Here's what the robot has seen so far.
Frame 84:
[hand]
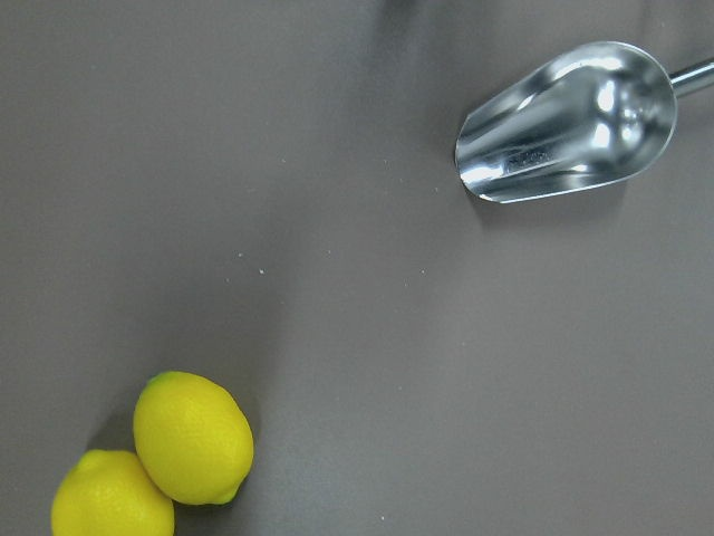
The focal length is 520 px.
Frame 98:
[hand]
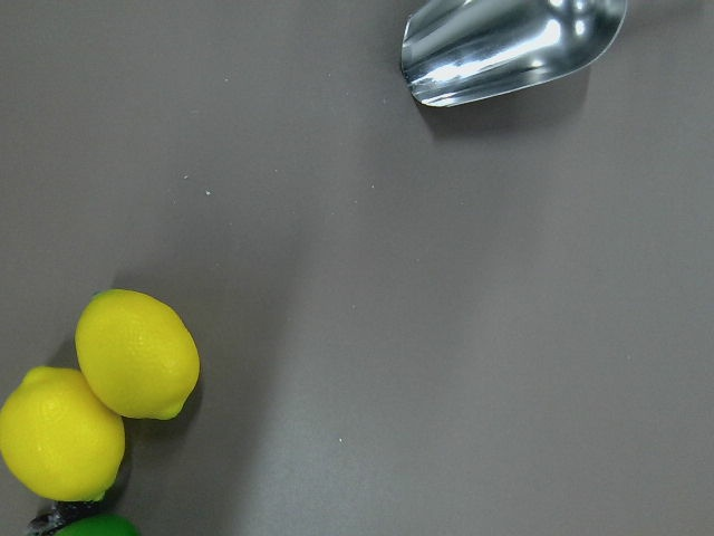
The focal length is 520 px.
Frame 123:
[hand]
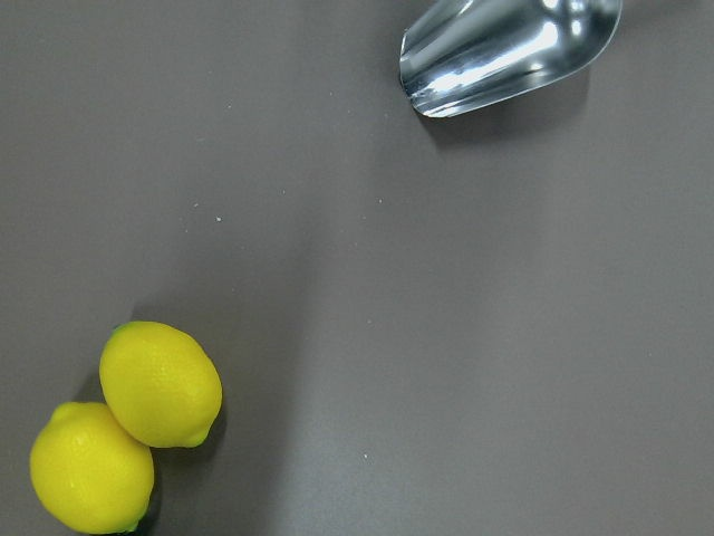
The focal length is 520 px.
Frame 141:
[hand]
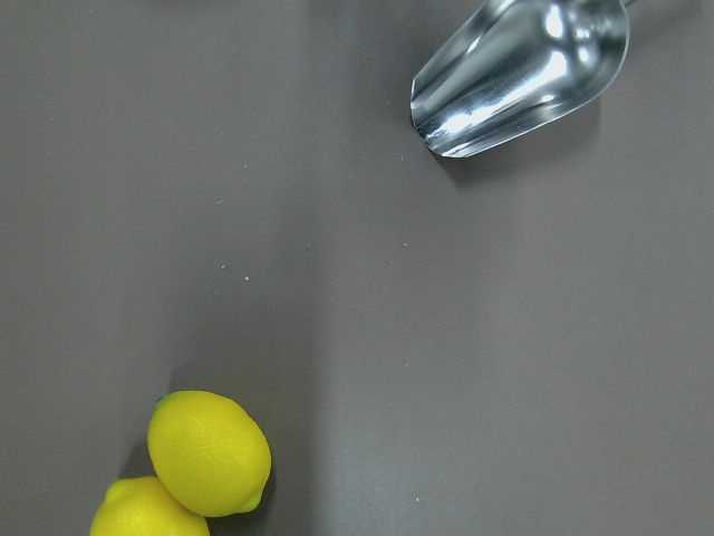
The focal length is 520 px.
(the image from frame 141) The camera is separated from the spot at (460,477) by 37.2 cm.
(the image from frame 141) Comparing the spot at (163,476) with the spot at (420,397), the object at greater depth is the spot at (420,397).
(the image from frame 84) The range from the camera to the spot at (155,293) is 37.3 cm.
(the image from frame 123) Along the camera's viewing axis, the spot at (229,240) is 38.0 cm out.
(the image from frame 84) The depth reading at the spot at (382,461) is 38.2 cm.
